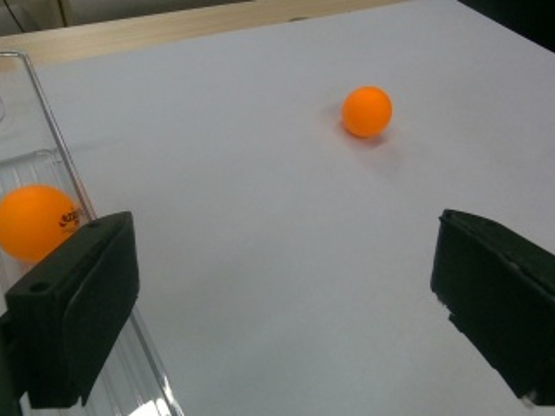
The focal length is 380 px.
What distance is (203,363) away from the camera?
185 millimetres

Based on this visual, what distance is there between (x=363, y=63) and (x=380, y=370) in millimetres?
314

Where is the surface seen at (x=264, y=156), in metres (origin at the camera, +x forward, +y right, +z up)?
(0.286, -0.010, 0.039)

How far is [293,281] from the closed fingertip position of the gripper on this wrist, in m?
0.116

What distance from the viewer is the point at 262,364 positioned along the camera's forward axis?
0.190m

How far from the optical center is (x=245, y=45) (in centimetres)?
38.2

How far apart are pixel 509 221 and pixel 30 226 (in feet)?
1.033

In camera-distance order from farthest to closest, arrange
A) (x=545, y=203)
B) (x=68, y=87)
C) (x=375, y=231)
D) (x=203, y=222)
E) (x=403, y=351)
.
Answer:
(x=545, y=203), (x=68, y=87), (x=375, y=231), (x=203, y=222), (x=403, y=351)

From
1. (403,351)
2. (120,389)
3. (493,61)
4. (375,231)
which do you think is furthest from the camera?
(493,61)

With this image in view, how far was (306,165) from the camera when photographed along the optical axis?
289mm

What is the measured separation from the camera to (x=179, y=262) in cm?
21.6

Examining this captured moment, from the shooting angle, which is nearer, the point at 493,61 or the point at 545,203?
the point at 545,203

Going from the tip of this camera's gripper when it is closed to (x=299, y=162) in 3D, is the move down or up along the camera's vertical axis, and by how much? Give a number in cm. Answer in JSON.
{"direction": "up", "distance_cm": 4.3}

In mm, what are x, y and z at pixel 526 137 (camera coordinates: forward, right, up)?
(369, 232, 66)

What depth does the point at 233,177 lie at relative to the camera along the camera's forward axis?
0.876 feet

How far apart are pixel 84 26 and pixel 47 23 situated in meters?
1.140

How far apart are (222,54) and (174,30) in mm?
102

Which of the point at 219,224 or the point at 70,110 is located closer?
the point at 219,224

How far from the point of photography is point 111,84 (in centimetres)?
30.6

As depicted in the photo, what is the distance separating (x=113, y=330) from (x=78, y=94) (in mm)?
271

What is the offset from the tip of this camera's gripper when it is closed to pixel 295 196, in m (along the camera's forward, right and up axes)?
(0.153, 0.012, 0.015)

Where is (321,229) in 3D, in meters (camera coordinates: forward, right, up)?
(0.253, 0.029, -0.014)

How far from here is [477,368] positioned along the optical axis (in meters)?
0.214

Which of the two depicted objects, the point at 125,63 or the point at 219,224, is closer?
the point at 219,224

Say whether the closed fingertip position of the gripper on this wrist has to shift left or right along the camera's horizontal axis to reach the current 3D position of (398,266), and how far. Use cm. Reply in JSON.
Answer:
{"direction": "right", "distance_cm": 7.6}

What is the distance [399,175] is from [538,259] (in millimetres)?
245

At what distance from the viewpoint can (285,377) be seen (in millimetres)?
189
